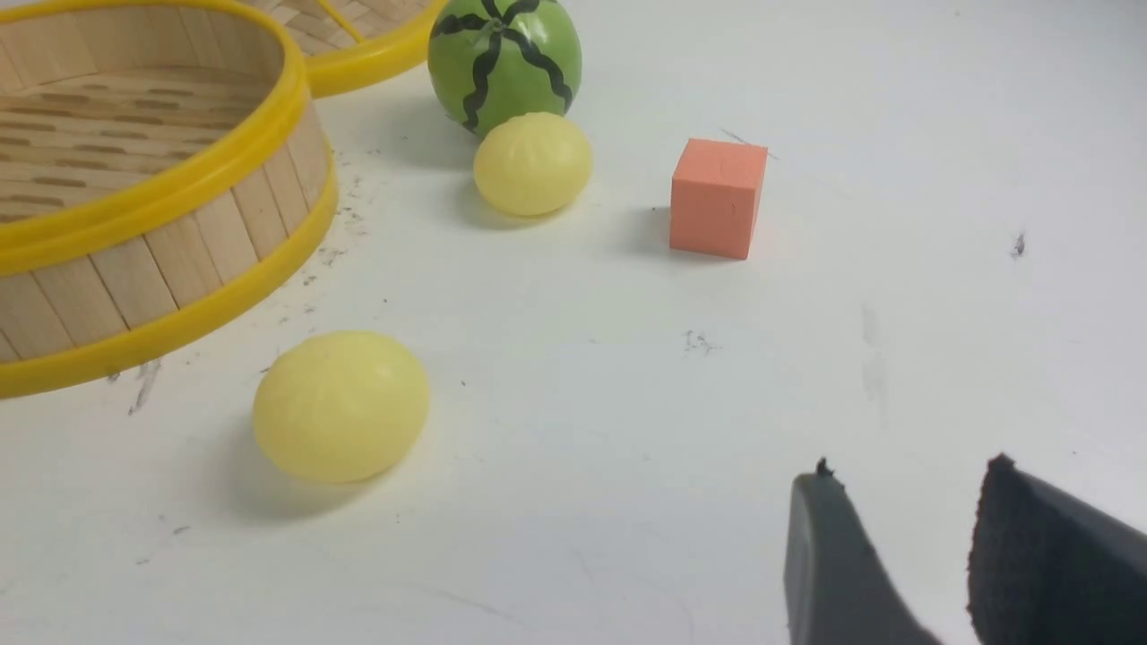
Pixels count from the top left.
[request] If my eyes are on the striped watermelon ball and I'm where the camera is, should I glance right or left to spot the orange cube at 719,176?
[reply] right
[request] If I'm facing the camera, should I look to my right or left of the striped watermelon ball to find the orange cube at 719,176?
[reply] left
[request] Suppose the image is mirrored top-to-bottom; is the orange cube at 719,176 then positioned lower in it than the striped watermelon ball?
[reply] no
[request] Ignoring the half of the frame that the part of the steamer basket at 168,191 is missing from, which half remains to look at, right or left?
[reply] left
